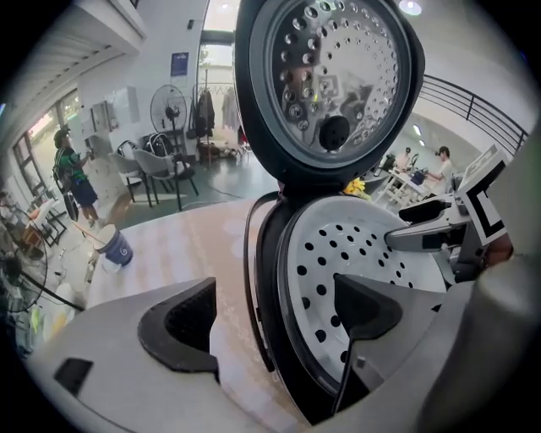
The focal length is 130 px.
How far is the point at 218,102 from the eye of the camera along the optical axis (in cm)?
191.9

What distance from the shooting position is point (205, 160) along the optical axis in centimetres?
223.7

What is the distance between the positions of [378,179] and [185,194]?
7.002 feet

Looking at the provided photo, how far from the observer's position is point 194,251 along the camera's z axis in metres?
0.273

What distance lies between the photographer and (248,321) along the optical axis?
192 millimetres

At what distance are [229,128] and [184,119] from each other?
2.933ft

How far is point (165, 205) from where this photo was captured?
4.239ft

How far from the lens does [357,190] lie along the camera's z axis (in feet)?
1.351

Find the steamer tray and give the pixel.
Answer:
(356, 246)

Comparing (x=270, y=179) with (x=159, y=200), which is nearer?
(x=159, y=200)

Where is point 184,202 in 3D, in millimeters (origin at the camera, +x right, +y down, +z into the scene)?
(-1113, -163, 1390)

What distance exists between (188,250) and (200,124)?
255.1 centimetres

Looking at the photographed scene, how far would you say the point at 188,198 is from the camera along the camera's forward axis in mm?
1460

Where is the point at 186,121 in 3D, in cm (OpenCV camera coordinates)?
(-163.8, -174.9, 177.3)

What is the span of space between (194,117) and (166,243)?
2.626 metres

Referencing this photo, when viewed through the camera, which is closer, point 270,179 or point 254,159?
point 270,179

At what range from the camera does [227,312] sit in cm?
19.7

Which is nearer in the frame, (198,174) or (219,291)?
(219,291)
